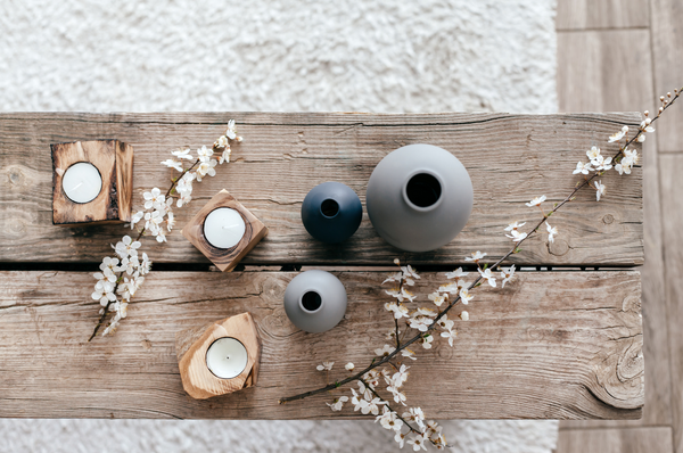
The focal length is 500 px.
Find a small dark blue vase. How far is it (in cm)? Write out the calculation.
Pixel: (331, 212)
Edges: (306, 229), (358, 196)
Size in the image = sqrt((358 - 306)^2 + (229 - 196)^2) = 62 px
Actual size ≈ 5.5 cm
Depth = focal length * actual size / size in the image = 500 * 5.5 / 62 = 44.4 cm
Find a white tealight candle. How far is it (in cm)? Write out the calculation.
Pixel: (224, 228)
Edges: (204, 232), (244, 223)
Size in the image = sqrt((244 - 204)^2 + (232 - 223)^2) = 41 px
Actual size ≈ 3.9 cm
Depth = focal length * actual size / size in the image = 500 * 3.9 / 41 = 47.6 cm
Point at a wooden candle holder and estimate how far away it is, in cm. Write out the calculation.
Pixel: (199, 347)
Edges: (182, 380), (256, 329)
Size in the image = sqrt((256 - 182)^2 + (380 - 329)^2) = 90 px
Actual size ≈ 8.6 cm
Depth = focal length * actual size / size in the image = 500 * 8.6 / 90 = 47.8 cm
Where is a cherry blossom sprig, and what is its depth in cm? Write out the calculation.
Pixel: (465, 297)
Edges: (338, 410), (676, 92)
Size in the image = sqrt((676 - 338)^2 + (410 - 92)^2) = 464 px
Actual size ≈ 44.9 cm
Depth = focal length * actual size / size in the image = 500 * 44.9 / 464 = 48.4 cm
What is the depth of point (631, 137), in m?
0.522
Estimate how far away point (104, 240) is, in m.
0.519
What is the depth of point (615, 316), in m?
0.512
